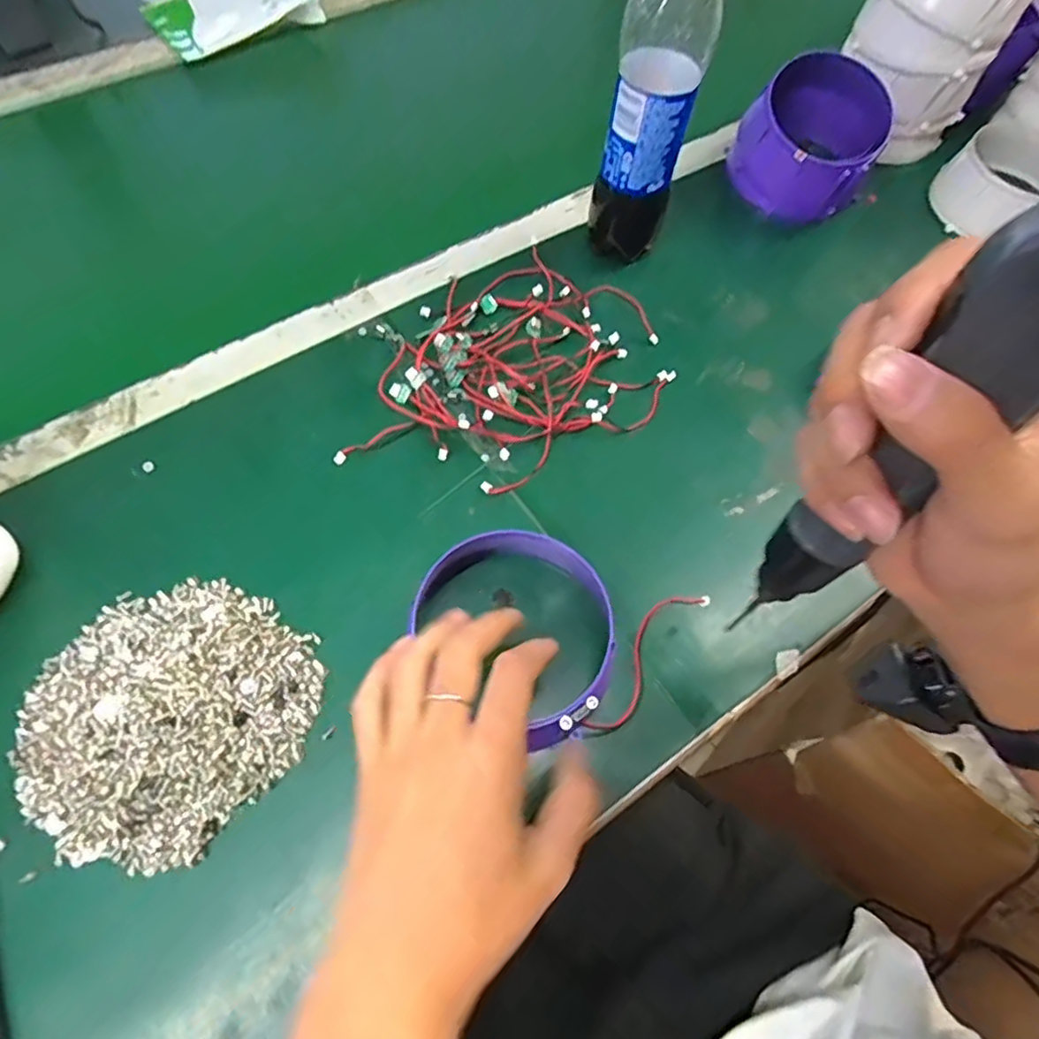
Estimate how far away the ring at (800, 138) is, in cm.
60.1
